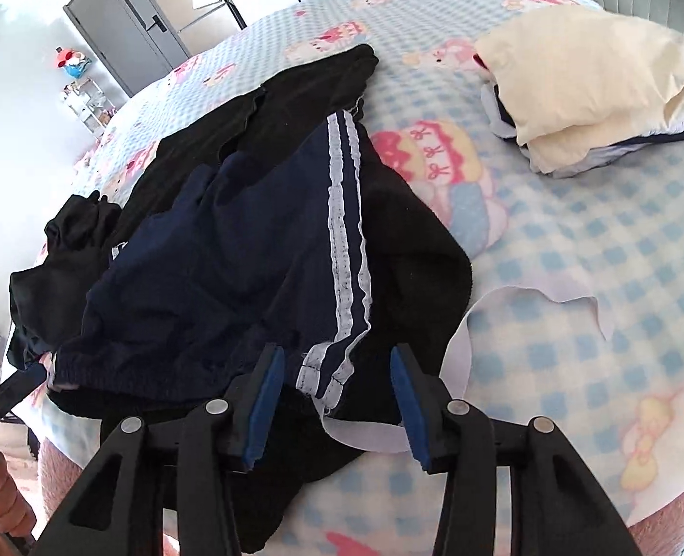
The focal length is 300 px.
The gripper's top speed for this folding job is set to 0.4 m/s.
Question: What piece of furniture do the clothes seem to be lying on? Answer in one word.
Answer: Bed

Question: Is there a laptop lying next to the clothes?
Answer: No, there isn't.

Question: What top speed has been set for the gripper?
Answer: The gripper's top speed is set to 0.4 m/s.

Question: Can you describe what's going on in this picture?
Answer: A two-jawed gripper with blue pads is held over dark clothes spread on a blue-and-white checked cover with cartoon prints. A navy piece with white stripes lies on top of black ones, and a folded stack with a cream item on top sits off to the right. A grey door and a pale wall show in the background, and part of a hand is visible at the lower left.

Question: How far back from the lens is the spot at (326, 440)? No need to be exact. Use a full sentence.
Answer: The picture puts the spot at (326, 440) at a depth of 0.16 metres.

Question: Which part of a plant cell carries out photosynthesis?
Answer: The chloroplast

